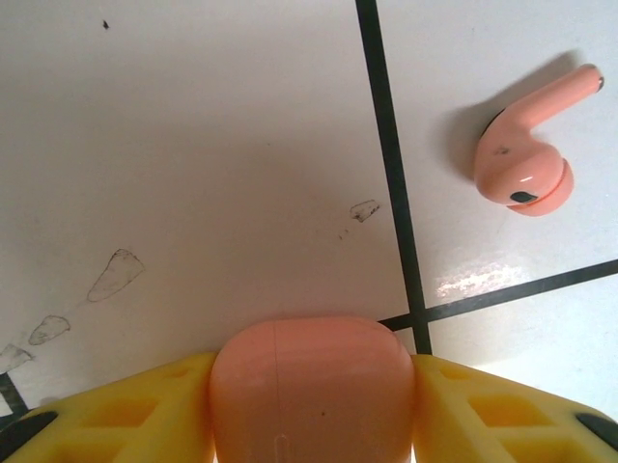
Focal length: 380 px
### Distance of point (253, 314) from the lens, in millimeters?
Roughly 89mm from the viewpoint.

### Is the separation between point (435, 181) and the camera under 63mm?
Nope

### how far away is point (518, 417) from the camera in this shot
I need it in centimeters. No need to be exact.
Around 7cm.

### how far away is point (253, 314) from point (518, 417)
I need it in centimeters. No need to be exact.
It's about 6cm.

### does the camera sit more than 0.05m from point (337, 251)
Yep

